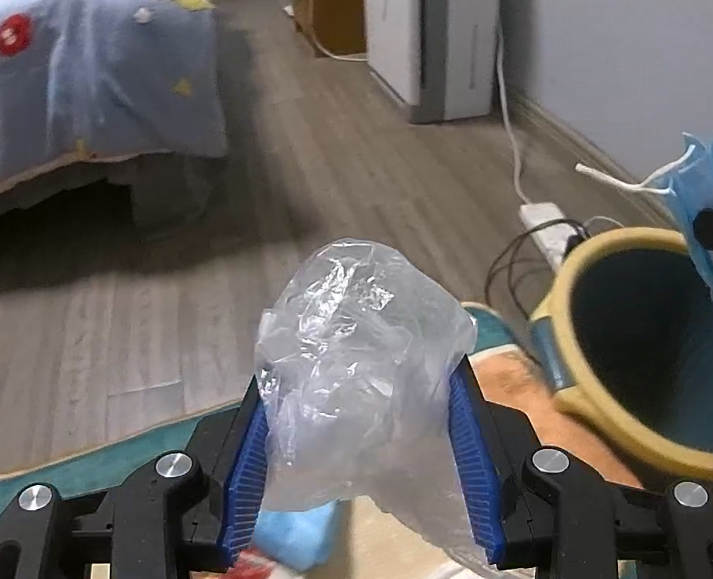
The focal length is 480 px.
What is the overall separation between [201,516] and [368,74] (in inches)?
61.03

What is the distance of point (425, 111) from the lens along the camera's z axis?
114.2cm

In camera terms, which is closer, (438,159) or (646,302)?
(646,302)

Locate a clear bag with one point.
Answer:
[360, 363]

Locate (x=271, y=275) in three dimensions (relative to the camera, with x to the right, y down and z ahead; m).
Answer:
(-0.139, -0.022, 0.784)

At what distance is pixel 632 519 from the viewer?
65 millimetres

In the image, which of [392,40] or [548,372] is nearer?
[548,372]

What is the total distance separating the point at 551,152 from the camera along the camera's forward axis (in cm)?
103.3

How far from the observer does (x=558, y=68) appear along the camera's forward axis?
93.7 cm

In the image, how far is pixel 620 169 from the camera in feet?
2.77

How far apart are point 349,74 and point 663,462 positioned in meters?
1.47

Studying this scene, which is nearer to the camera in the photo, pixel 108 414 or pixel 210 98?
pixel 108 414

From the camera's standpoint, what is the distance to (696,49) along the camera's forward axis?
1.855ft

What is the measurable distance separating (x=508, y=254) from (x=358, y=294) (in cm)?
72.0

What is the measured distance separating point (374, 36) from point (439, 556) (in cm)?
132.6

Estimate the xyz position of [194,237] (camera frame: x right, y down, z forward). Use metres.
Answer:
(-0.303, -0.095, 0.865)

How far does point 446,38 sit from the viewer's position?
1.01 m

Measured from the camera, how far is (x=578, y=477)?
0.230 feet
